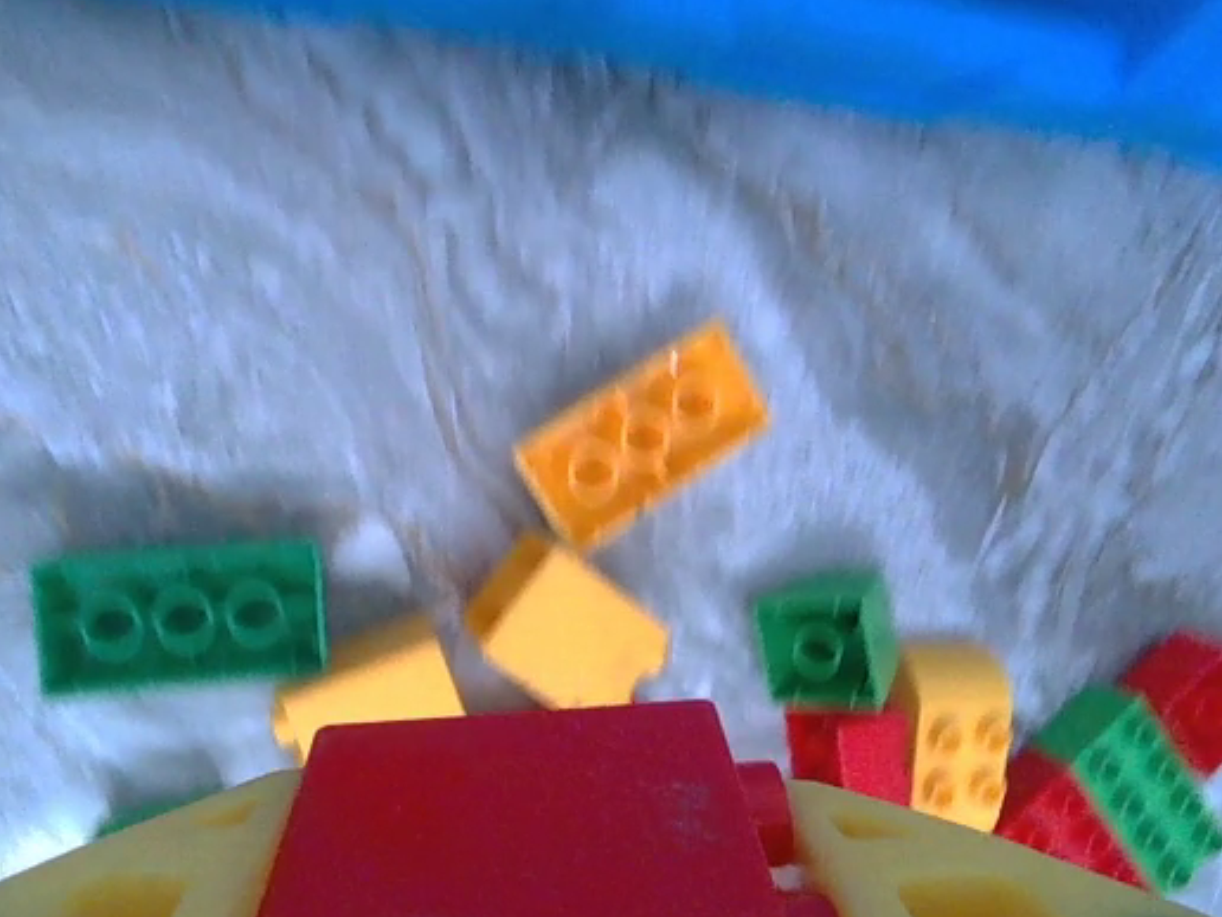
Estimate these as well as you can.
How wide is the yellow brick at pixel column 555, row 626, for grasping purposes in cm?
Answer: roughly 3.3 cm
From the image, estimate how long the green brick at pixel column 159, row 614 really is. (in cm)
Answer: roughly 6.4 cm
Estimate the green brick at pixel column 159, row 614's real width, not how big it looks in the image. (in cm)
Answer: roughly 3.2 cm
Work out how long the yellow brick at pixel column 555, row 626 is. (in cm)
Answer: roughly 4.7 cm
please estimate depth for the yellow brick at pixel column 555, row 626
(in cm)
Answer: roughly 22.7 cm
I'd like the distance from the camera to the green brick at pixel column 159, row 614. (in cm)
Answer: roughly 21.4 cm
